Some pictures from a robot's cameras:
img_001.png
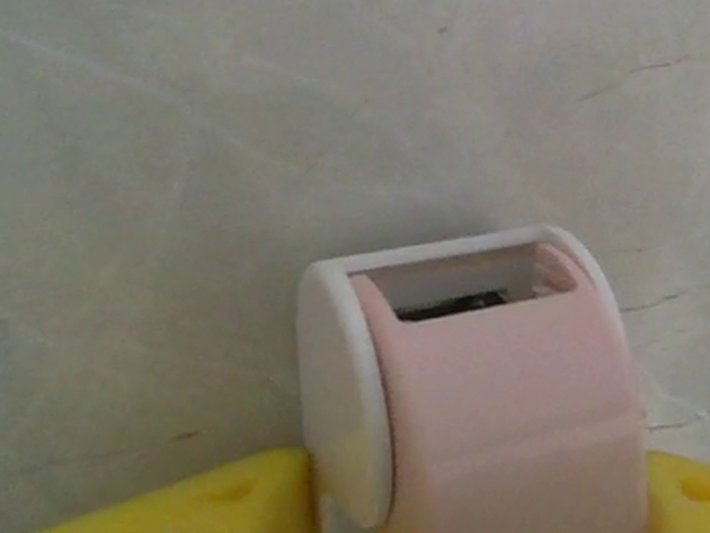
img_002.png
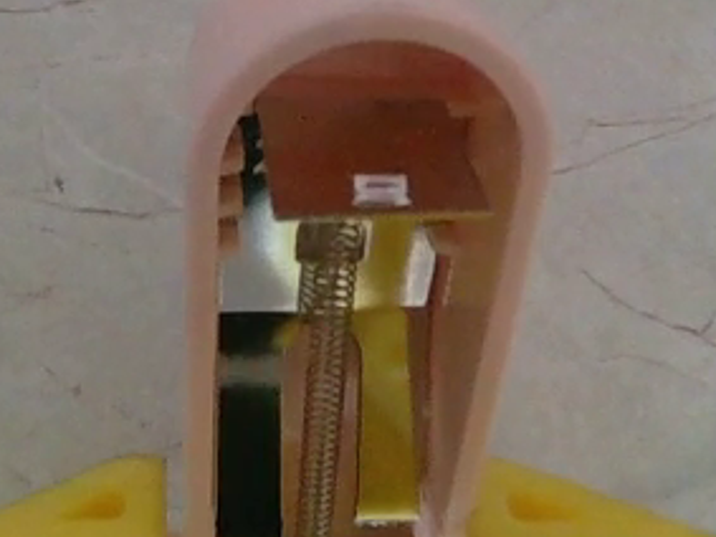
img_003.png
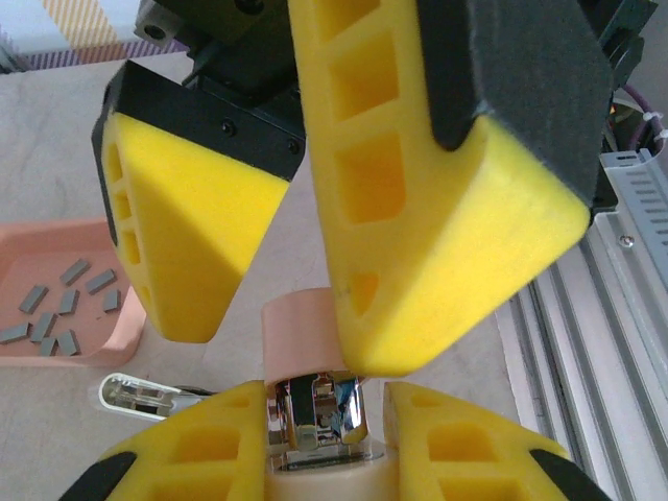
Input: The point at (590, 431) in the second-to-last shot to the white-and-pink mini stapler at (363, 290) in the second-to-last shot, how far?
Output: 51 millimetres
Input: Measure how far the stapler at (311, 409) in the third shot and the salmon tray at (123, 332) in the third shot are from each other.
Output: 296 millimetres
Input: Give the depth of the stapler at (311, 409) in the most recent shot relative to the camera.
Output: 73 millimetres
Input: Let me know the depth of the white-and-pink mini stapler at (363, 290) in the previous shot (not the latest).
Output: 74 millimetres
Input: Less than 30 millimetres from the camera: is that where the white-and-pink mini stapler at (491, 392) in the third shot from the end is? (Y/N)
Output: N
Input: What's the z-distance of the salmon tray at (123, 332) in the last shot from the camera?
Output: 321 millimetres
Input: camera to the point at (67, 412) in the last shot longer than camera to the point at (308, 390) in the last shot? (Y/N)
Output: Y
